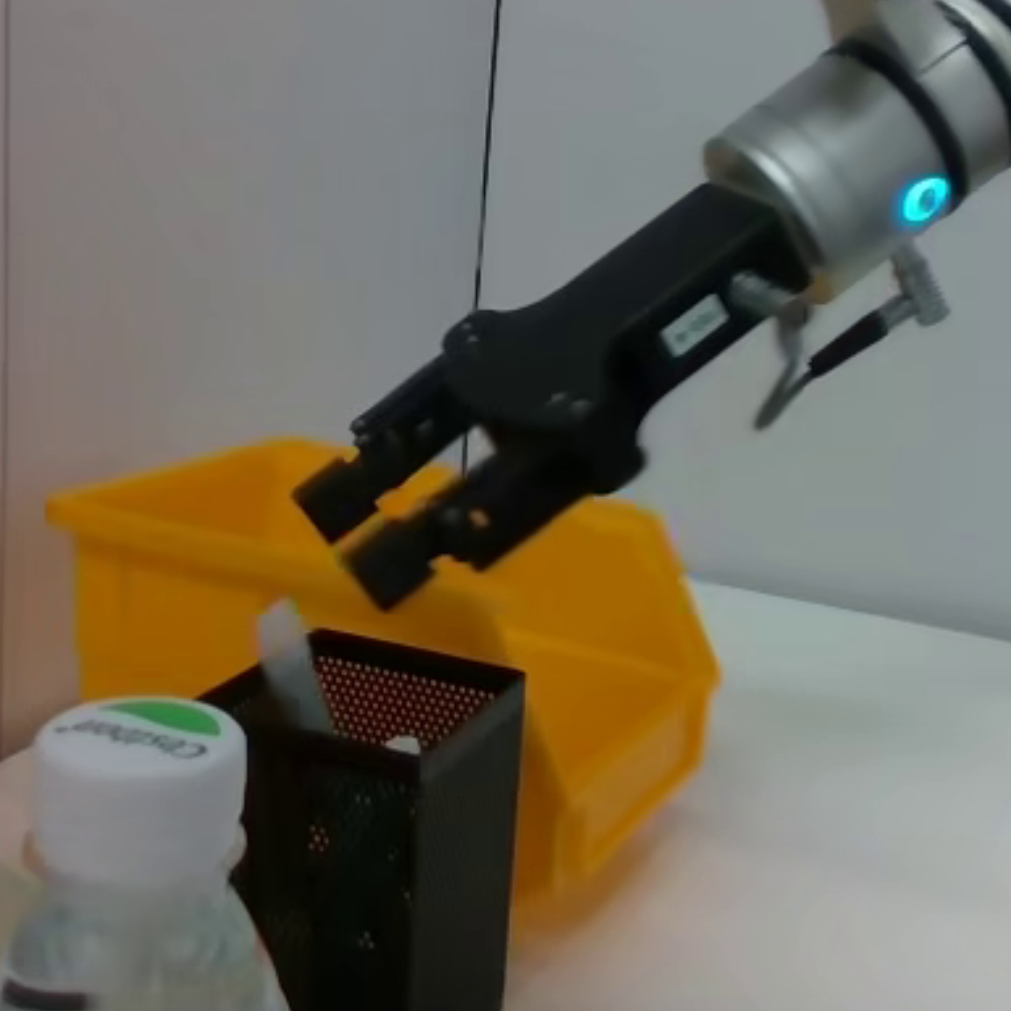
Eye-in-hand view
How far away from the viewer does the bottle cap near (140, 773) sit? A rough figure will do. 23cm.
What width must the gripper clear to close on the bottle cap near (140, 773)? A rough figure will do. 3cm.
